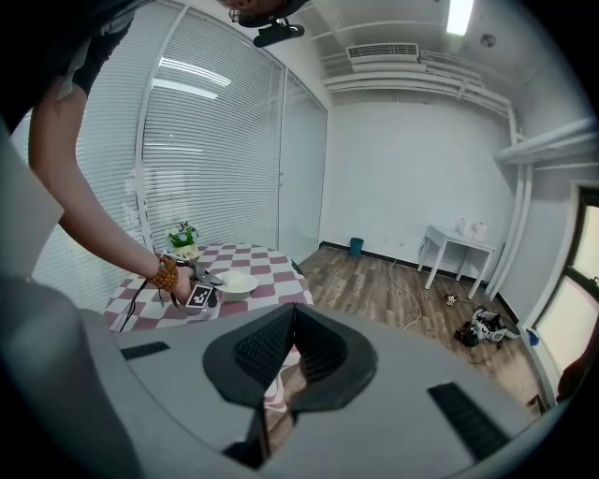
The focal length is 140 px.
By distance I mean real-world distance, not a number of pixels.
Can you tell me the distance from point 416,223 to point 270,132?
7.460ft

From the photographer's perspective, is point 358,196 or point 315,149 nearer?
point 315,149

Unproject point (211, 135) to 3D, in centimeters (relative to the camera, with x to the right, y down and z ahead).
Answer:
(-54.6, -64.1, 68.7)

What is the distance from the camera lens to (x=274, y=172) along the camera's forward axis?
1.232 meters

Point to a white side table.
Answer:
(461, 239)

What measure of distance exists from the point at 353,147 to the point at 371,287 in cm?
208.8

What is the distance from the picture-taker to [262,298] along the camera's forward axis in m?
0.419

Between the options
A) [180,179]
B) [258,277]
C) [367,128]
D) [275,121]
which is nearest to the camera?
[258,277]

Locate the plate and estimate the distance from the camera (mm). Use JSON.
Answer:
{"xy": [238, 283], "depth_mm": 414}

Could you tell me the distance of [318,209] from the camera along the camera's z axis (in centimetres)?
221.5

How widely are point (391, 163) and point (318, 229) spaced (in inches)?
62.07

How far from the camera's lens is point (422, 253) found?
1.798 metres

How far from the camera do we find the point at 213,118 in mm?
651

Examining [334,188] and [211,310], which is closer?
[211,310]

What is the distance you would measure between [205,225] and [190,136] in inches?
22.03

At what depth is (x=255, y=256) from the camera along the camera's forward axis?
688 millimetres

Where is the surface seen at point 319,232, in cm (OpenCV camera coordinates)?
(35.9, -8.3, 244.2)

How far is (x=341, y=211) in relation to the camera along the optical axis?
234.6 cm

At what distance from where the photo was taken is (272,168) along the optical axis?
1.205m
